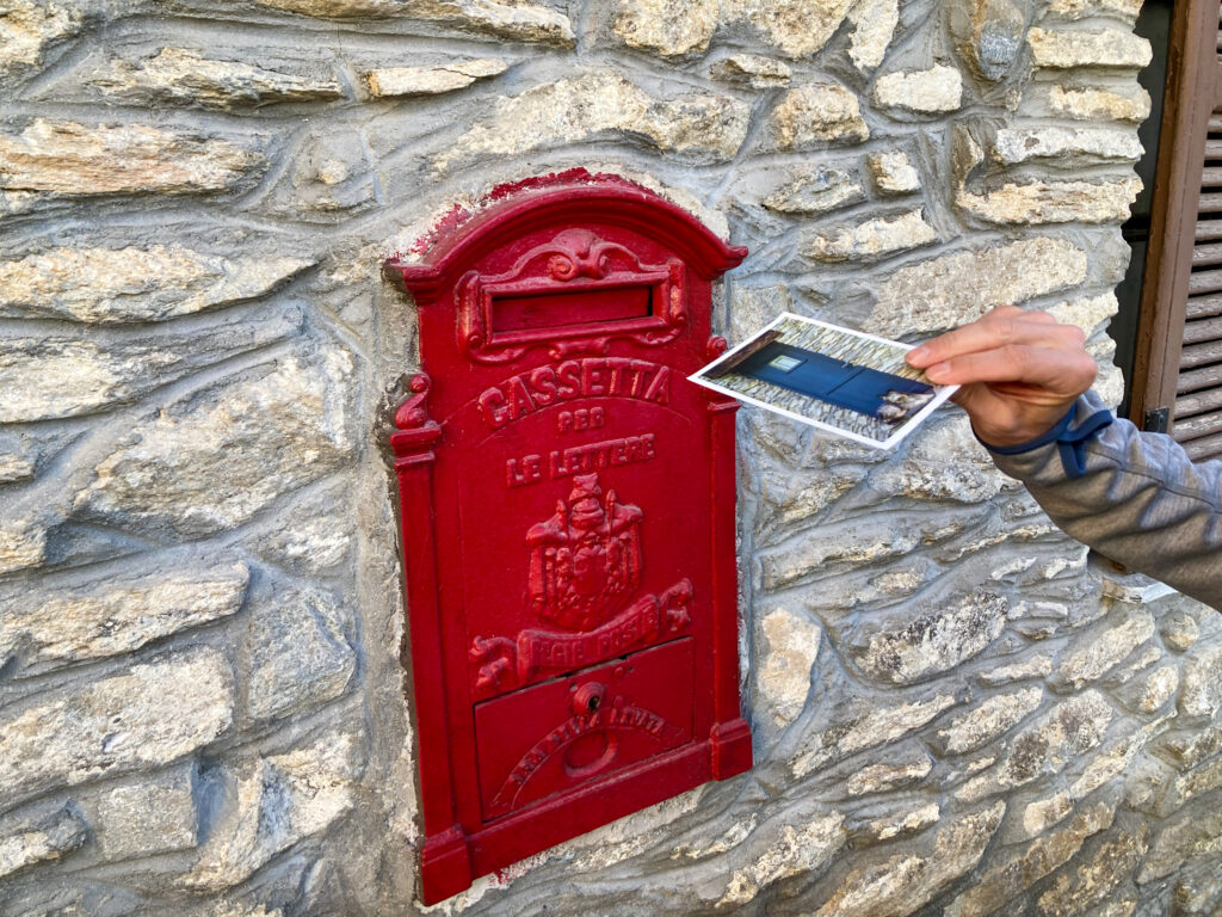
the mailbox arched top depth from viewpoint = 86.8 cm
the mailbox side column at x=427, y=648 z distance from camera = 87.7 cm
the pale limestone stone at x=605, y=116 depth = 89.1 cm
